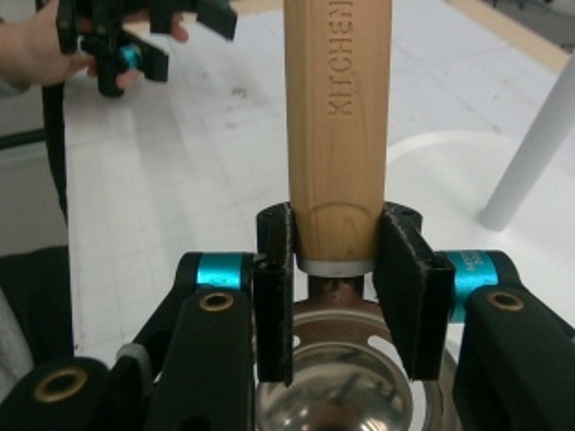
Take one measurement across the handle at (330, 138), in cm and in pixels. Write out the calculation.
Real span ≈ 2.2 cm
Opposite edges: (289, 138), (385, 138)
Apparent span = 385 − 289 = 96 px
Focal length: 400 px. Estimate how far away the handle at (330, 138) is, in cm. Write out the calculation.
Distance = focal length × real span ÷ apparent span = 400 × 2.2 ÷ 96 = 9.2 cm
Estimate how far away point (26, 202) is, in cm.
117.6
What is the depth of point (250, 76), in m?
0.435
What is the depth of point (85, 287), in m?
0.266
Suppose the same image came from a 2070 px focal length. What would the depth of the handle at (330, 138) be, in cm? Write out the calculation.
Distance = focal length × real span ÷ apparent span = 2070 × 2.2 ÷ 96 = 47.4 cm
